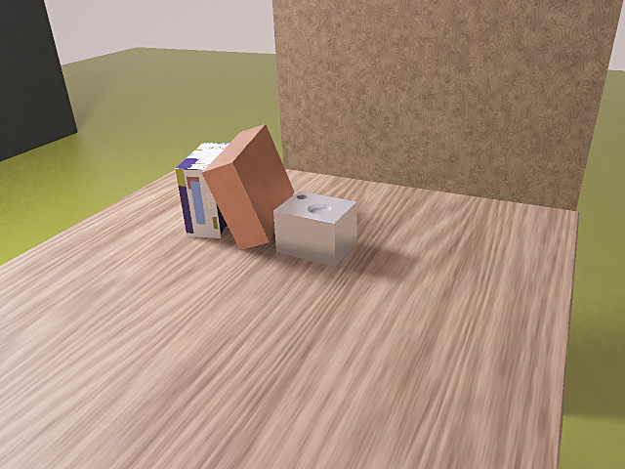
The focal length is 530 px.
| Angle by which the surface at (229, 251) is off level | 0° |
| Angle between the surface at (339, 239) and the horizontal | 90° |
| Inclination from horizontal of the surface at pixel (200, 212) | 90° |
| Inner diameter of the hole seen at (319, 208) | 2.6 cm |
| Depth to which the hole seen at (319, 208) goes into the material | 0.5 cm |
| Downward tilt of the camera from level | 29° |
